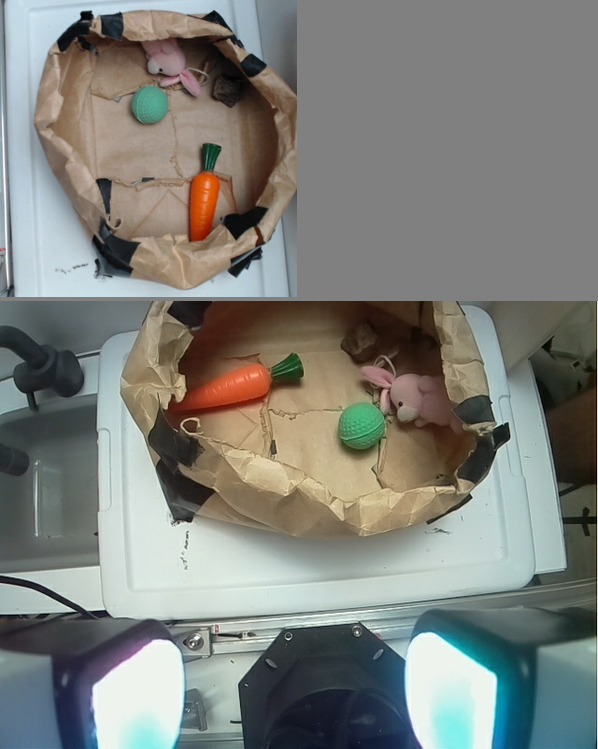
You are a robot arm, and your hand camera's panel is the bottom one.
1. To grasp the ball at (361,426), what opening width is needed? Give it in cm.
4.0
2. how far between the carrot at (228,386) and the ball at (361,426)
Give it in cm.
12.6
